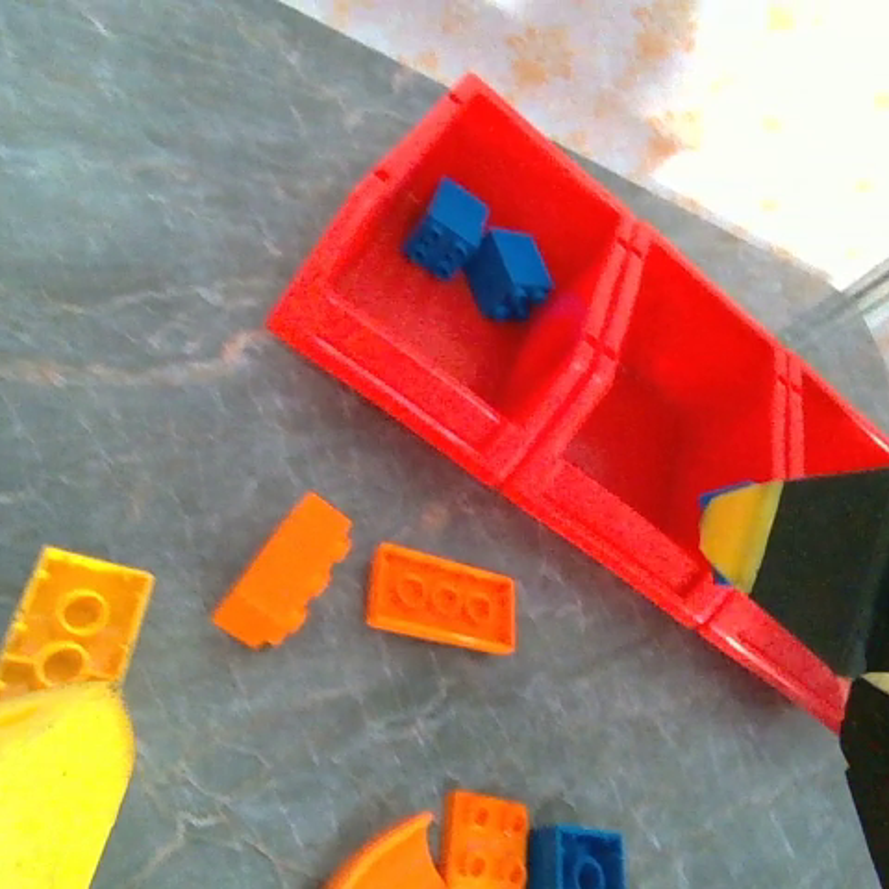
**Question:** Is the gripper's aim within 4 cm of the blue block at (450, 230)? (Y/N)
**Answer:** Y

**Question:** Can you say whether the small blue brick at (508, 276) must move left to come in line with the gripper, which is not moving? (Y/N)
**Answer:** Y

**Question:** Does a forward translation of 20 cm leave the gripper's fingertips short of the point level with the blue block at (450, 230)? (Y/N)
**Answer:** Y

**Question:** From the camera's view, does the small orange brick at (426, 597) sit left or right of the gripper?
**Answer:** left

